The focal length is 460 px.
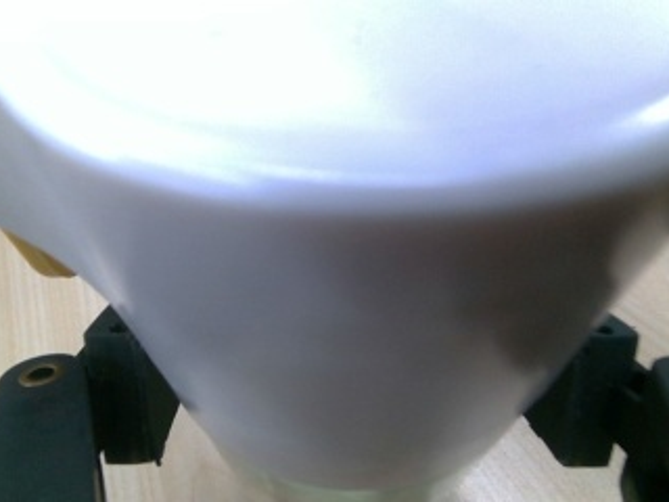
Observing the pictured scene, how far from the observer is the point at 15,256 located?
0.695 feet

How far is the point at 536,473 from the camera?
0.15 metres

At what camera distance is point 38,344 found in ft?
0.59

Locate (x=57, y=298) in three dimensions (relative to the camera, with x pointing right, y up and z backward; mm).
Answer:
(-126, -21, -196)

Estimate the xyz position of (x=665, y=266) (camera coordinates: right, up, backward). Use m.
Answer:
(0.140, -0.007, -0.205)

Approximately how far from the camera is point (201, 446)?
0.512 feet

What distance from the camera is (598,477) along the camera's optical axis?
141 millimetres

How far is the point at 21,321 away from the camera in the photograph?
18.8 cm

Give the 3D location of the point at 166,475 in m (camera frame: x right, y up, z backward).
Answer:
(-0.058, -0.077, -0.150)

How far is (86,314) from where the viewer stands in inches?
7.48

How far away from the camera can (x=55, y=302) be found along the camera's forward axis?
194 millimetres

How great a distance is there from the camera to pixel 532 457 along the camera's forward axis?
15.5 cm
